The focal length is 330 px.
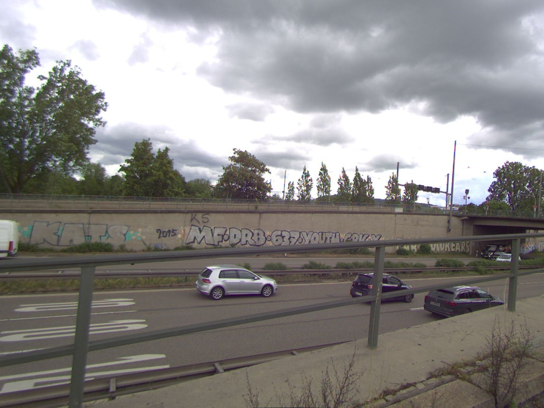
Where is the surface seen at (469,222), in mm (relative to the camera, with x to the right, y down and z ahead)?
(34908, 3127, 57003)

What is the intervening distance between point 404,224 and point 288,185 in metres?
18.4

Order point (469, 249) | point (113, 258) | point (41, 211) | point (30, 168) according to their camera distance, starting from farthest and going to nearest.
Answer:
point (469, 249) > point (30, 168) > point (41, 211) > point (113, 258)

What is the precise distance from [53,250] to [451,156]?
54.9m

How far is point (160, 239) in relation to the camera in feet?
106

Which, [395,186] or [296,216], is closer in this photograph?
[296,216]

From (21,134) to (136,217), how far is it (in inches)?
829

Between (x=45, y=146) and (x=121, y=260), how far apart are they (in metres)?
22.0

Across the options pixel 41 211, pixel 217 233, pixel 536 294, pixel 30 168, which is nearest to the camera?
pixel 536 294

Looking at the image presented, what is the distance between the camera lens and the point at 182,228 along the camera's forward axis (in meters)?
33.3

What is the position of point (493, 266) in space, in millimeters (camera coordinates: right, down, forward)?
(23422, 6283, 33901)

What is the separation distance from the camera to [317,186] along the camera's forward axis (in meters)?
54.3

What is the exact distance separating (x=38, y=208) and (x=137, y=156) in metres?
14.2

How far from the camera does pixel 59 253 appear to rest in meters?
26.7

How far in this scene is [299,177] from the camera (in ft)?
202

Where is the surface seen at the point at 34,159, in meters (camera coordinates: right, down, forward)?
(-26.78, -4.88, 39.73)

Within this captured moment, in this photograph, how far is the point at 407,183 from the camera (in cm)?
6635

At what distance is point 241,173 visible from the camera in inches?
1772

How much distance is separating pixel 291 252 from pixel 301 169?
88.9 ft

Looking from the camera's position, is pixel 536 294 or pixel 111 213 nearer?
pixel 536 294

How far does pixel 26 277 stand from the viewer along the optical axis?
15882 millimetres

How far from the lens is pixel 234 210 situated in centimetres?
3582
